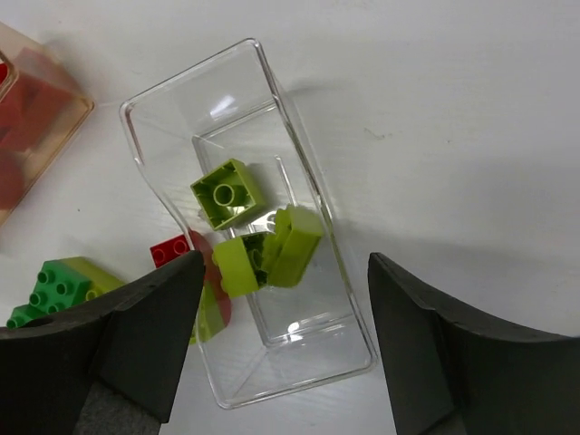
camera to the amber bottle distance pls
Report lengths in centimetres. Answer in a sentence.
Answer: I don't see any amber bottle in this image.
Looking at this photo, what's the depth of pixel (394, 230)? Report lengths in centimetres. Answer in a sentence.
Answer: It's roughly 21.2 centimetres from the lens.
